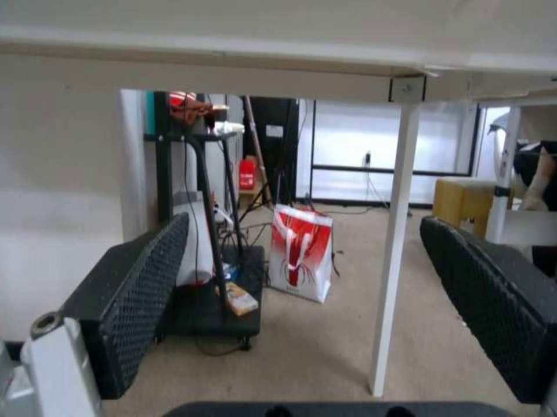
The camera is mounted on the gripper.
Q: Determine whether pixel (202, 242) is positioned at a distance of less than 74 centimeters from the camera.
A: No
Q: Which one is closer to the lens, pixel (158, 399) or pixel (325, 152), in this image? Reply in plain English.
A: Going with pixel (158, 399).
Q: Range to pixel (114, 34)? Reply in plain English.
A: Around 23.9 centimeters.
Q: Compute the depth of pixel (256, 84) in camera coordinates. Reply in plain English.
A: The camera is 67.9 centimeters from pixel (256, 84).
